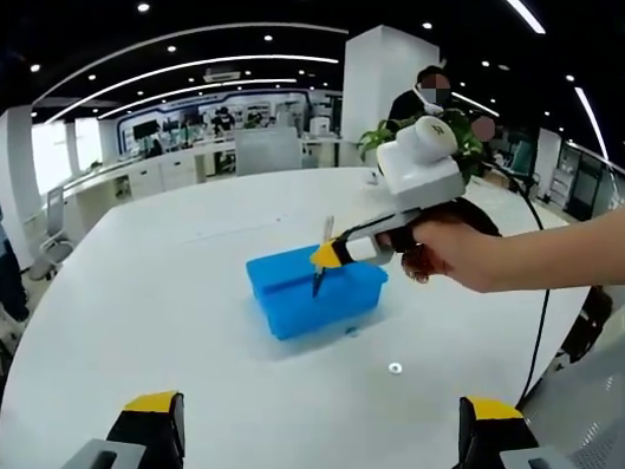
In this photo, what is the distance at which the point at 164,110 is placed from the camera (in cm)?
413.9

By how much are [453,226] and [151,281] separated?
1.563ft

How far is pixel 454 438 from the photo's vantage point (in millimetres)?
156

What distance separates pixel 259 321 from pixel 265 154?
1468 millimetres

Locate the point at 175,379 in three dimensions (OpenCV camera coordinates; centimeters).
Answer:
(-16.4, 16.1, 22.5)

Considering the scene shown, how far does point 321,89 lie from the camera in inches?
182.01

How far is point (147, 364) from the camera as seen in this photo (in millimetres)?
238

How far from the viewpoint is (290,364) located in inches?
10.05

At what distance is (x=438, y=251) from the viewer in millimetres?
207

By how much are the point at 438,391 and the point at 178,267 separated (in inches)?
18.54

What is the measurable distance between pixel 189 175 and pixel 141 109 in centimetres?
372.3

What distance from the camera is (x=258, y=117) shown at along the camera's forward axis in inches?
183.50

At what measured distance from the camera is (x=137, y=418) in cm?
5.6

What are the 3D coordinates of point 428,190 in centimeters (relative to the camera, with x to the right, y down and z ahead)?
(9.5, -3.9, 19.2)

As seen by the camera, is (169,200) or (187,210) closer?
(187,210)

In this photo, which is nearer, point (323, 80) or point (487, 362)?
point (487, 362)

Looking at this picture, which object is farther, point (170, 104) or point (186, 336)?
point (170, 104)
